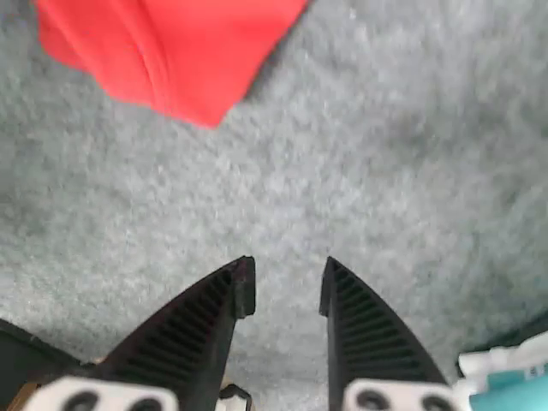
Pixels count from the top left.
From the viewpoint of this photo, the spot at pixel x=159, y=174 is 193 mm away.
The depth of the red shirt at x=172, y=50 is 164 mm.
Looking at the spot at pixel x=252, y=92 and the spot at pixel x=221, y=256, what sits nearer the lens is the spot at pixel x=252, y=92.
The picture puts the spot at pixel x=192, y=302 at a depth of 104 mm.
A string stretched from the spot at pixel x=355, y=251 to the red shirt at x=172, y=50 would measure 133 mm.
